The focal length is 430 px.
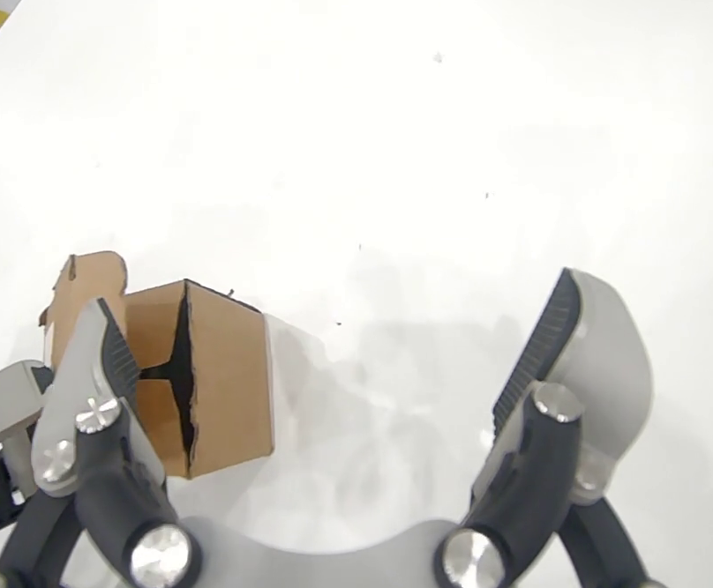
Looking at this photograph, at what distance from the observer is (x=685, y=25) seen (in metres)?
0.245

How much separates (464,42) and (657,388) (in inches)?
8.90

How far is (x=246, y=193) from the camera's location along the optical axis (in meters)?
0.282

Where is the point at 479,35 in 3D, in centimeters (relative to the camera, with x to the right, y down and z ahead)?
(8.1, -16.7, 27.4)

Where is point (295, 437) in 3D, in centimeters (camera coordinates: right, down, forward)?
(-3.1, 7.7, 23.2)

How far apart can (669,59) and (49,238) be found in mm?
436

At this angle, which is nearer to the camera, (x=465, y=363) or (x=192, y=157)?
(x=465, y=363)

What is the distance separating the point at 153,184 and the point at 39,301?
0.419ft

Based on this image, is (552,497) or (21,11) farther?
(21,11)

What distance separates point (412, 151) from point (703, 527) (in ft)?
0.745

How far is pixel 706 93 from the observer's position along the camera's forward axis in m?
0.234

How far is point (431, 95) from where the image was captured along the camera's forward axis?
0.888 ft

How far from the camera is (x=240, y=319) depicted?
21.6cm

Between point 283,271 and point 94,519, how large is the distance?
0.670 feet

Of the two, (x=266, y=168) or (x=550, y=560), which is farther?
(x=266, y=168)

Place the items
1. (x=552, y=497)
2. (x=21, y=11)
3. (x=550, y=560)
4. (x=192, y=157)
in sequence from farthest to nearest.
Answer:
(x=21, y=11) > (x=192, y=157) > (x=550, y=560) > (x=552, y=497)

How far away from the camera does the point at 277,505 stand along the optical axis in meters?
0.225

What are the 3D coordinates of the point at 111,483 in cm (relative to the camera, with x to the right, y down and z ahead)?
(-4.0, 3.1, 6.6)

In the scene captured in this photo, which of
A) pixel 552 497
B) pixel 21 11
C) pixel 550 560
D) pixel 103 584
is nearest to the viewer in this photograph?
pixel 552 497

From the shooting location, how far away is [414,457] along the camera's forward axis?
21.8cm

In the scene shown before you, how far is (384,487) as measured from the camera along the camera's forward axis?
217 mm

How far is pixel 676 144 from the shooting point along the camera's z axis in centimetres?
23.1

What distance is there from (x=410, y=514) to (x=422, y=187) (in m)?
0.175
